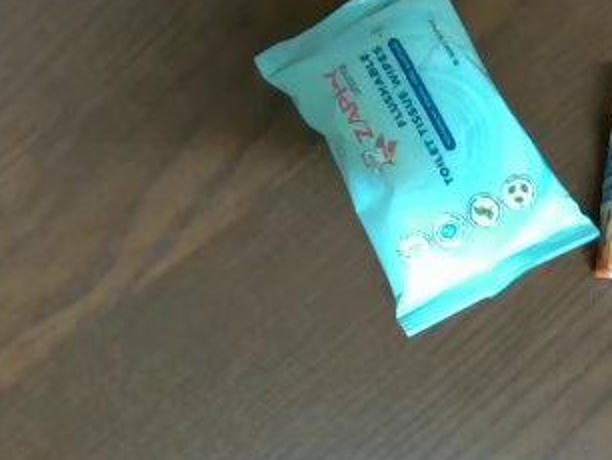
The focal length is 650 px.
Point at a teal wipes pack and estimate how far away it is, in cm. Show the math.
Position in the image: (467, 211)
Endpoints: (350, 189), (503, 102)
Span in pixels = √((503 - 350)² + (189 - 102)²) = 176 px
True span ≈ 6.8 cm
Depth = focal length × true span / span in pixels = 650 × 6.8 / 176 = 25.1 cm
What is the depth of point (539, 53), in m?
0.275
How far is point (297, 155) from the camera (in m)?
0.284
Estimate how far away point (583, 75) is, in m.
0.273
